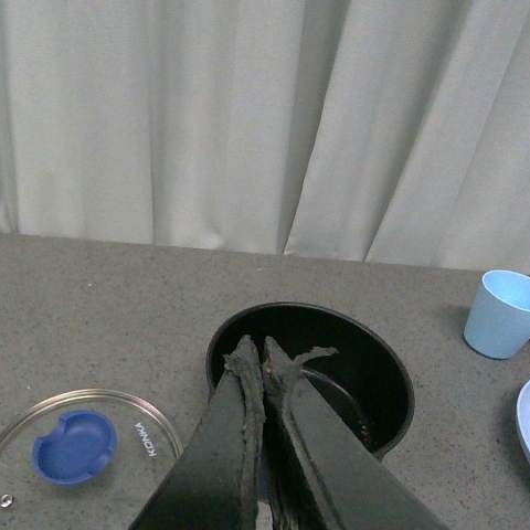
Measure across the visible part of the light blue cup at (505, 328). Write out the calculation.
Real size ≈ 10.3 cm
Opposite edges: (495, 358), (525, 276)
Size in the image = √((525 − 495)² + (358 − 276)²) = 87 px
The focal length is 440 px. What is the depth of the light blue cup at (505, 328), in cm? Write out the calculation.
Distance from the camera = focal length × real size / size in the image = 440 × 10.3 / 87 = 52.1 cm
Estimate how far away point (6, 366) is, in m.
0.461
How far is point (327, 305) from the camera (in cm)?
58.2
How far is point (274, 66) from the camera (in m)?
0.514
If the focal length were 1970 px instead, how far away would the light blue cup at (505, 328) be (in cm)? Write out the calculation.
Distance from the camera = focal length × real size / size in the image = 1970 × 10.3 / 87 = 233.2 cm
